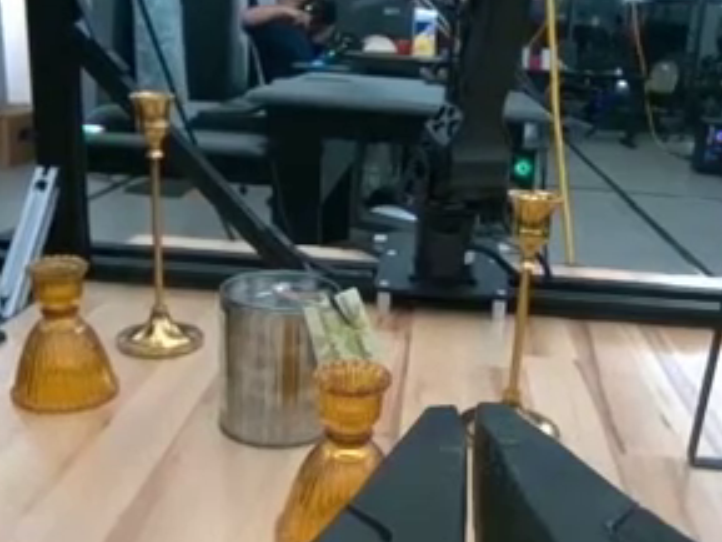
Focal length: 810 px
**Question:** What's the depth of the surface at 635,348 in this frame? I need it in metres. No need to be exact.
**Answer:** 0.69 m

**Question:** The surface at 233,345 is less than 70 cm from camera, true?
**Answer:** yep

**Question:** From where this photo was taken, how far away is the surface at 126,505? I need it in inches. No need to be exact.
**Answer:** 17 in

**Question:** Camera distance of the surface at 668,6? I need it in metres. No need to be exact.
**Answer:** 5.25 m

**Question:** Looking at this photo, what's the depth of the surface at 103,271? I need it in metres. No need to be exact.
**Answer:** 0.80 m

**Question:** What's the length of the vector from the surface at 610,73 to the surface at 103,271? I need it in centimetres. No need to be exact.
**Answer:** 523 cm

